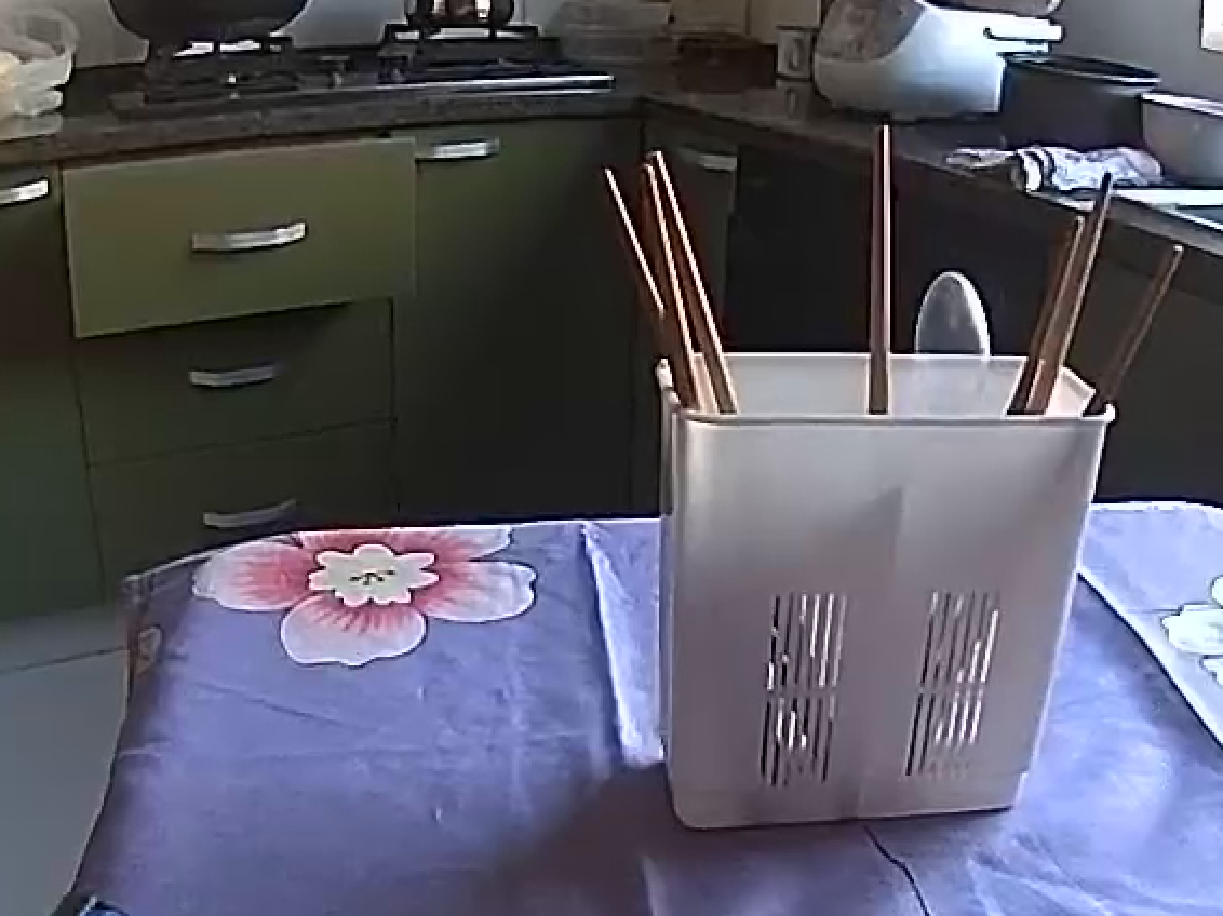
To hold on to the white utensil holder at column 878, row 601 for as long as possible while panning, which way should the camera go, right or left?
right
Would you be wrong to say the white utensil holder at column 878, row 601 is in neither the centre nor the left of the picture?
no
